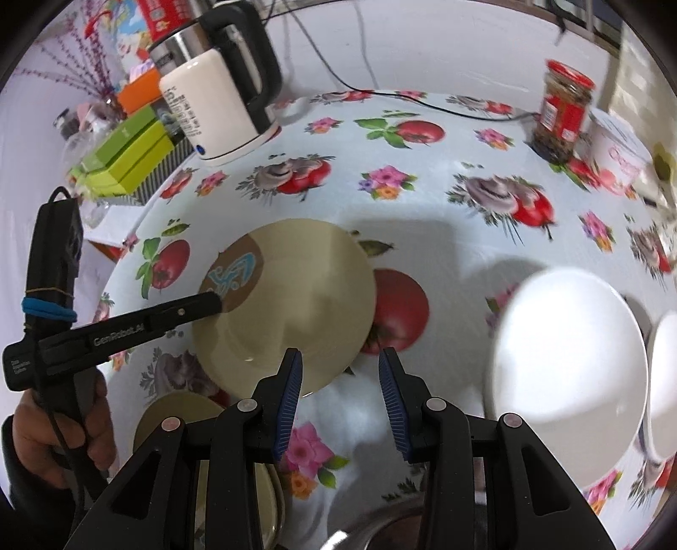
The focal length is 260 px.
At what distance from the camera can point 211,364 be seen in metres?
0.17

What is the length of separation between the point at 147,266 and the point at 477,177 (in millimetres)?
405

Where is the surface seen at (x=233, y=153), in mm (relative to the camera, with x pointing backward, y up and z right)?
(-328, 200, -155)

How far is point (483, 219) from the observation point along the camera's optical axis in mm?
201

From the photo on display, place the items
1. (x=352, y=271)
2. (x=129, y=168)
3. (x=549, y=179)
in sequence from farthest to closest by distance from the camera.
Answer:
1. (x=129, y=168)
2. (x=549, y=179)
3. (x=352, y=271)

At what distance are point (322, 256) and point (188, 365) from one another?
0.15m

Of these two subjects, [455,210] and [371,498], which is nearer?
[371,498]

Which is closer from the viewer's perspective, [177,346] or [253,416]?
[253,416]

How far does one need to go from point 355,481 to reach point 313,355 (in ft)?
0.30

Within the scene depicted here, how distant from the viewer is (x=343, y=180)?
0.26 metres

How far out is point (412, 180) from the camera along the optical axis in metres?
0.24

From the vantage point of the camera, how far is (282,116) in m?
0.38

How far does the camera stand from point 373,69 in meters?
0.41

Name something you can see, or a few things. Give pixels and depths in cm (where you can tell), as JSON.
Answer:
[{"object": "white tub", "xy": [614, 148]}, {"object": "white kettle", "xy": [216, 102], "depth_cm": 25.5}, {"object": "large white plate", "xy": [567, 351]}, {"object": "beige bowl", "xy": [182, 405], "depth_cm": 15.7}, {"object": "white bowl", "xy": [664, 381]}, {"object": "red-lidded jar", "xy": [563, 114]}]

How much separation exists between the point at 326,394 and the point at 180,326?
0.16 meters

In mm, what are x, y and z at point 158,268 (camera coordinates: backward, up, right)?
(-263, 24, -219)

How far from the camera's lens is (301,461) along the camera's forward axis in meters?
0.14

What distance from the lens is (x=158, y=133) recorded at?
35.6 cm
